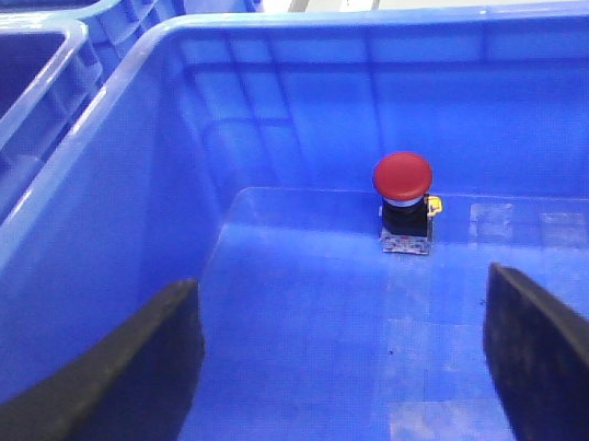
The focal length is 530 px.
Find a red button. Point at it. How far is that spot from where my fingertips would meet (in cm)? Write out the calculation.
Where the fingertips would meet: pixel (342, 312), depth ≈ 11.7 cm
Red button: pixel (402, 173), depth ≈ 32.6 cm
Ahead = object depth - fingertip depth = 32.6 - 11.7 = 20.9 cm
Right of the fingertips ≈ 3.8 cm
Down from the fingertips ≈ -2.8 cm
Total distance = √(ahead² + right² + down²) = √(20.9² + 3.8² + (-2.8)²) = 21.4 cm
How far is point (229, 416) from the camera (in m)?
0.315
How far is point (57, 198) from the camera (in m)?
0.250
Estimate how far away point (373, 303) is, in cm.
35.2
